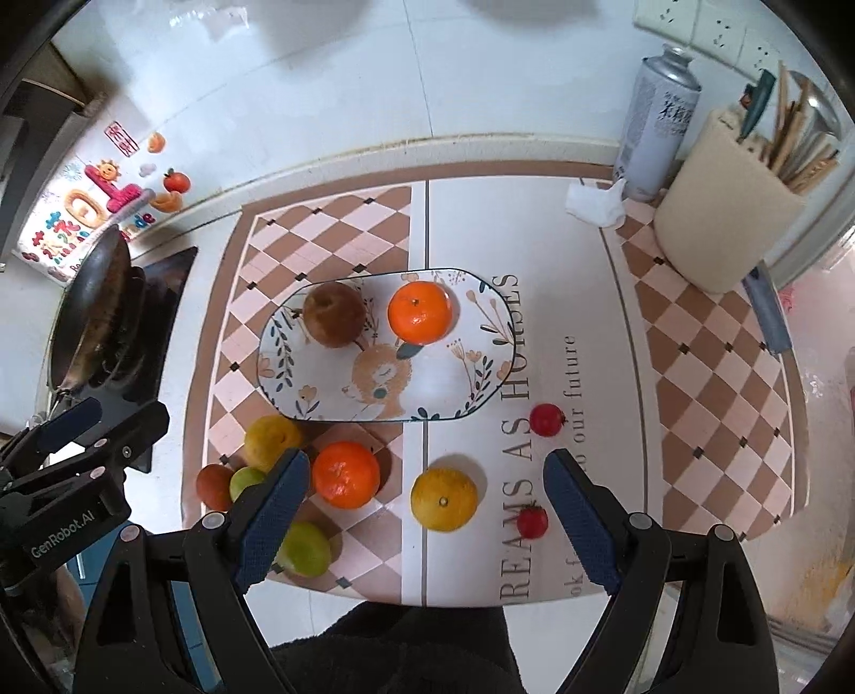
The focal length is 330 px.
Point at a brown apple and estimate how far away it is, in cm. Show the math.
Location: (335, 314)
Edge pixels: (334, 281), (334, 348)
Apparent span = 348 − 281 = 67 px
Actual span ≈ 6.6 cm
Depth = focal length × actual span / apparent span = 330 × 6.6 / 67 = 32.5 cm
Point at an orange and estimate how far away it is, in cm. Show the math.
Location: (420, 313)
Edge pixels: (387, 313), (452, 313)
Apparent span = 452 − 387 = 65 px
Actual span ≈ 6.1 cm
Depth = focal length × actual span / apparent span = 330 × 6.1 / 65 = 31.0 cm
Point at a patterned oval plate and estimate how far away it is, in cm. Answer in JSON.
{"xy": [289, 369], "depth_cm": 35.3}
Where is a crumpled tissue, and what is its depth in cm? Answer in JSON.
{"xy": [596, 206], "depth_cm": 35.6}
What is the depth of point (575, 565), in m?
0.253
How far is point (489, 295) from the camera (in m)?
0.323
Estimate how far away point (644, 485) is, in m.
0.264
